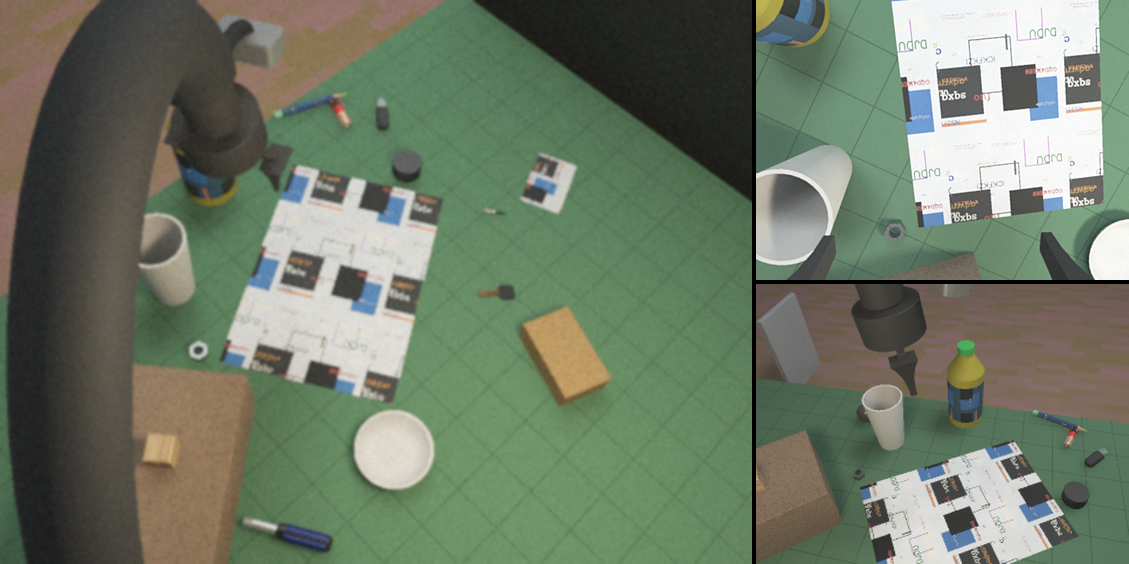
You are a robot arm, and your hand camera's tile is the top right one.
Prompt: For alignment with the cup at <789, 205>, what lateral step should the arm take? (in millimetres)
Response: 131 millimetres to the left to line up with the cup at <789, 205>.

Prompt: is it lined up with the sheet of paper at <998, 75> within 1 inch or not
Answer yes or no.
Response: no

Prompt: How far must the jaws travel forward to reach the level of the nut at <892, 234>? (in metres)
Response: 0.199 metres ahead.

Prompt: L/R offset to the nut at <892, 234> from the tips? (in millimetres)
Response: Should be 50 millimetres to the left.

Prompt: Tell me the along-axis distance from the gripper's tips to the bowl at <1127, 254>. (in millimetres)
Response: About 208 millimetres.

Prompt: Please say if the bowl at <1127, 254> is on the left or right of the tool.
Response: Confirmed: right.

